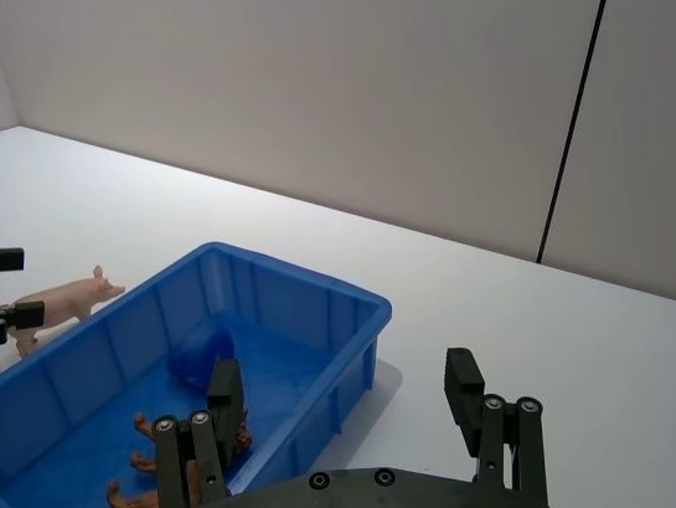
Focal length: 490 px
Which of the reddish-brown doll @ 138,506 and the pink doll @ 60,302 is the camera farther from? pink doll
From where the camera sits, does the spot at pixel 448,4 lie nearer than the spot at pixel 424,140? yes
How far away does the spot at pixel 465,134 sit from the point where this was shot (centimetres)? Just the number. 50.9
